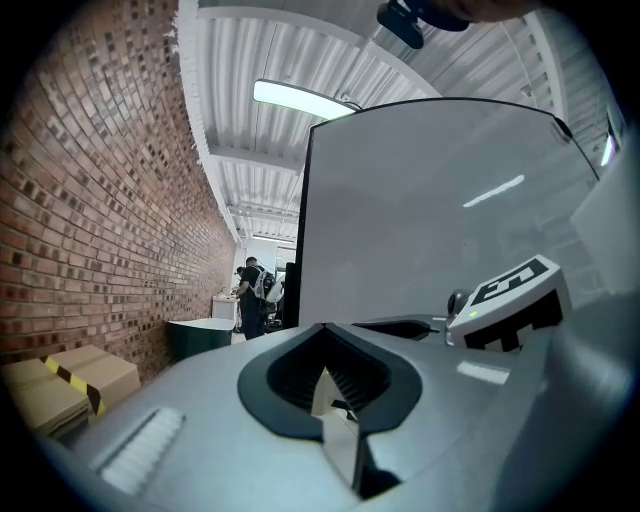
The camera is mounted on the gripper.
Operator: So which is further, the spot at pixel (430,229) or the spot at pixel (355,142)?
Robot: The spot at pixel (355,142).
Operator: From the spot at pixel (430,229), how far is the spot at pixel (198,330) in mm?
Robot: About 1805 mm.
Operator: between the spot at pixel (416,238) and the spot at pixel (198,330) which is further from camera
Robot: The spot at pixel (198,330).
